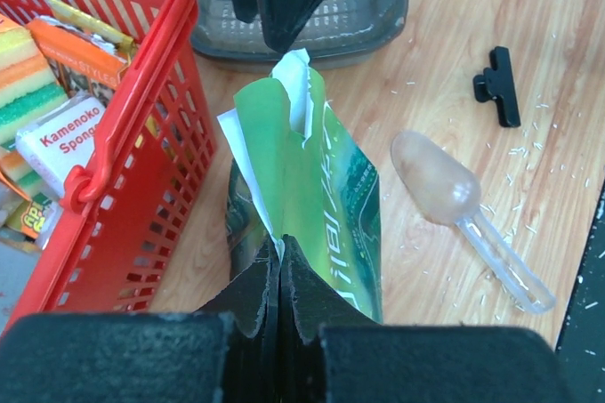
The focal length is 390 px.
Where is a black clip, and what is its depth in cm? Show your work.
Location: (495, 82)
Edge pixels: (474, 92), (513, 85)
Span in pixels = sqrt((513 - 474)^2 + (92 - 85)^2) = 40 px
Physical span: about 4.5 cm
Depth = focal length * physical span / span in pixels = 390 * 4.5 / 40 = 43.9 cm
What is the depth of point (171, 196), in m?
0.360
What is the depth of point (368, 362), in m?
0.032
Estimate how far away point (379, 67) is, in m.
0.469
